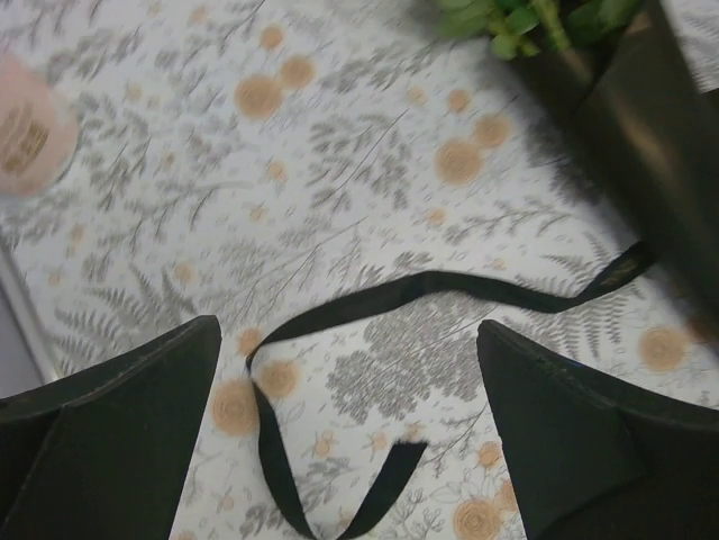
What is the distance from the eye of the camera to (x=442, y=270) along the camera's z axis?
14.67 inches

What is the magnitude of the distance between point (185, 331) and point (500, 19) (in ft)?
1.195

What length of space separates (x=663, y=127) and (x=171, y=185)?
15.40 inches

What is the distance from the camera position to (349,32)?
38.6cm

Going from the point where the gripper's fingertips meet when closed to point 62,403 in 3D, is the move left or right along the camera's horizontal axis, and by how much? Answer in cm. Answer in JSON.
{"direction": "left", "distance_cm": 4.9}

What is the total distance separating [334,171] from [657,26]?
0.262m

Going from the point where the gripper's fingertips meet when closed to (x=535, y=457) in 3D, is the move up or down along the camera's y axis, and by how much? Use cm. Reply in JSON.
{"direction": "down", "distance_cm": 2.5}

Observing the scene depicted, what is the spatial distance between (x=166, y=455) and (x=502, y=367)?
9.3cm

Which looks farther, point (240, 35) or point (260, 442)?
point (240, 35)

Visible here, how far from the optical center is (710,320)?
35.6 cm

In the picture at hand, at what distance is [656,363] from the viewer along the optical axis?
375 millimetres

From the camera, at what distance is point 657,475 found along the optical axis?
6.2 cm

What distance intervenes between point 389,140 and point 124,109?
0.231m

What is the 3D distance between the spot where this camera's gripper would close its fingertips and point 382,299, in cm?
22.3

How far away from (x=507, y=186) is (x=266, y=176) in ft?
0.681

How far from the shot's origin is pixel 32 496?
0.211 feet

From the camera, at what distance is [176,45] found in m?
0.382

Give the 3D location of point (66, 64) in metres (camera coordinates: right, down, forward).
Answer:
(-0.247, -0.182, 0.378)

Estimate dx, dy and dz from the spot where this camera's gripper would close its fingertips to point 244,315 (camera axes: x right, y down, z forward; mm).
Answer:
(-88, 17, 220)

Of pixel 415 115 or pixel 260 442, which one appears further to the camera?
pixel 415 115

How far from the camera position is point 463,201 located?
0.379m

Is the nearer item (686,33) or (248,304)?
(248,304)

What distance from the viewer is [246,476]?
1.185 ft

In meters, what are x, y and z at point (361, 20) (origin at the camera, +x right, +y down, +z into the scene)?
(0.009, -0.224, 0.387)

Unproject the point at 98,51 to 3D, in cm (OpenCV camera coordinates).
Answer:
(-22.0, -19.4, 38.0)
